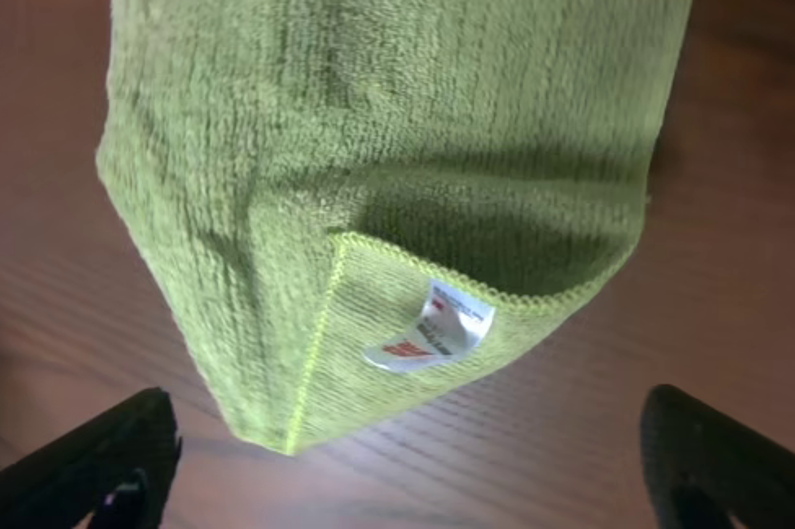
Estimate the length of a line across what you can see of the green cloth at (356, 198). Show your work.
True size ≈ 17.5 cm
Edges: (111, 198), (644, 198)
Apparent size = 644 − 111 = 533 px
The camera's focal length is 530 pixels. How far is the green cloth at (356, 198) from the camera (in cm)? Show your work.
Depth = focal length × true size ÷ apparent size = 530 × 17.5 ÷ 533 = 17.4 cm
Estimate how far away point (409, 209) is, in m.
0.169
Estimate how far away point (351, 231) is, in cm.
17.2
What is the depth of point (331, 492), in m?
0.229
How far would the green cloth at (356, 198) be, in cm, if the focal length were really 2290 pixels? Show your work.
Depth = focal length × true size ÷ apparent size = 2290 × 17.5 ÷ 533 = 75.2 cm
